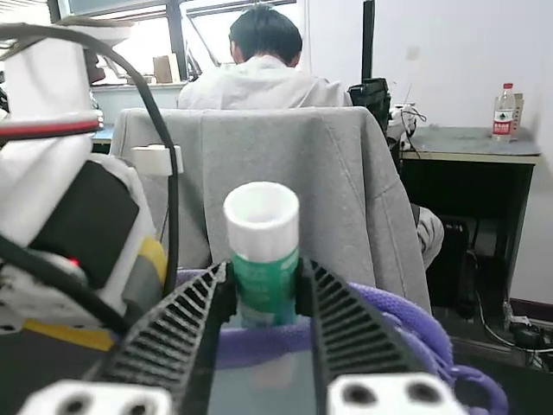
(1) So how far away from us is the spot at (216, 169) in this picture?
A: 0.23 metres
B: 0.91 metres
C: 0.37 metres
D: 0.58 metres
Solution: D
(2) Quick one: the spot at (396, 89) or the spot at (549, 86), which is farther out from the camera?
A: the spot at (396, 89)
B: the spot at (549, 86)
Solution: A
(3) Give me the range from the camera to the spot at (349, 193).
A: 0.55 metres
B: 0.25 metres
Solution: A
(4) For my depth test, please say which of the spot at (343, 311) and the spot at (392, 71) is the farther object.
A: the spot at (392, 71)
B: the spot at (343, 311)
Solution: A
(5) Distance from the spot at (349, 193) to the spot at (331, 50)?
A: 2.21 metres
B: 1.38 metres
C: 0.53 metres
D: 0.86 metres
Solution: B
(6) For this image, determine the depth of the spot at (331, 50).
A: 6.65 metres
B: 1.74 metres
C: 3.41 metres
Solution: B
